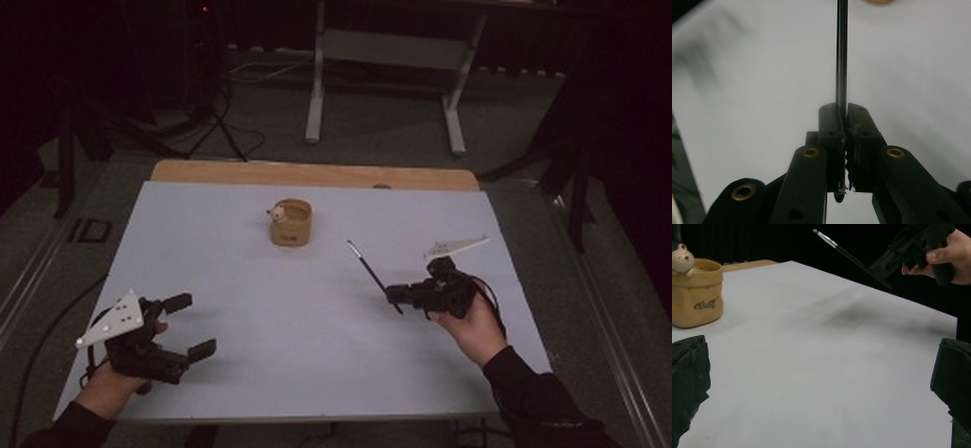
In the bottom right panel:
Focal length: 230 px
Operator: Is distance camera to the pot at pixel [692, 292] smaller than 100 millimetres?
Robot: no
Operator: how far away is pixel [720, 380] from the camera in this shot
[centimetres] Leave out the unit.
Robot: 23.1
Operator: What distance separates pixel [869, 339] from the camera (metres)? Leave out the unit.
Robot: 0.392
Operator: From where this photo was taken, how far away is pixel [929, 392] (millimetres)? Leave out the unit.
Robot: 302
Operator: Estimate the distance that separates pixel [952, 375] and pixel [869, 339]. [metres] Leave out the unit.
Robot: 0.309
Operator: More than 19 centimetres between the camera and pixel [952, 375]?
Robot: no
